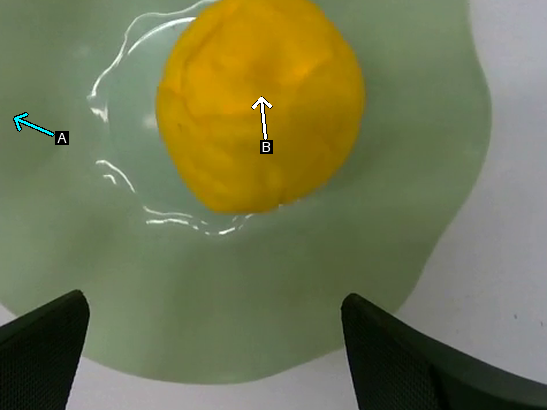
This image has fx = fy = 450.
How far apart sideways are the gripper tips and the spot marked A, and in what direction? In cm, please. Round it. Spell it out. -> left by nine centimetres
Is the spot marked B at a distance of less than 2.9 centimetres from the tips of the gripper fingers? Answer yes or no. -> no
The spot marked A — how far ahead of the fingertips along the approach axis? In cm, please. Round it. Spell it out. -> nine centimetres
